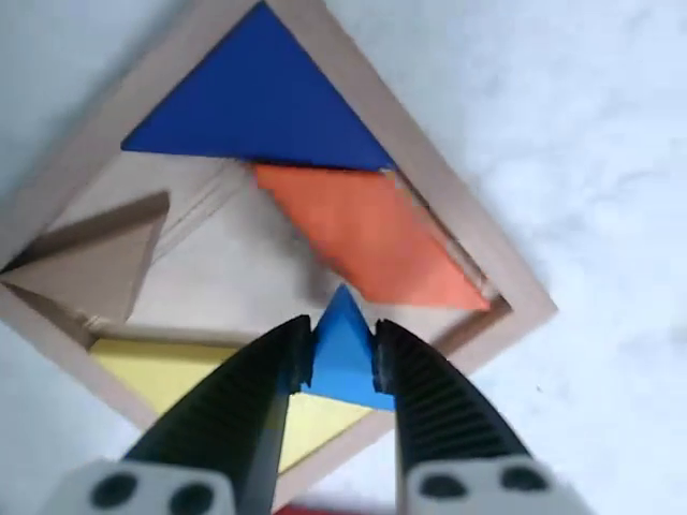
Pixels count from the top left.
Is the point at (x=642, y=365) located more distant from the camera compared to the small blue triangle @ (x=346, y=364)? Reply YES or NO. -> YES
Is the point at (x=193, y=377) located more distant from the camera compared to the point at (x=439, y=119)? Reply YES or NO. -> YES
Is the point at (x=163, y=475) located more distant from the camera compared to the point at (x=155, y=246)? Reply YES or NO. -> NO
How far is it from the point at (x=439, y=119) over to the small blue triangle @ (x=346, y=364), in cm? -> approximately 6.8 cm
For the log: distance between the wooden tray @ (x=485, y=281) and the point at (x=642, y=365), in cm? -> approximately 6.5 cm
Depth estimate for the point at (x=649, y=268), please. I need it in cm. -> approximately 14.8 cm
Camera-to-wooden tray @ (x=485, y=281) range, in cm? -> approximately 14.8 cm
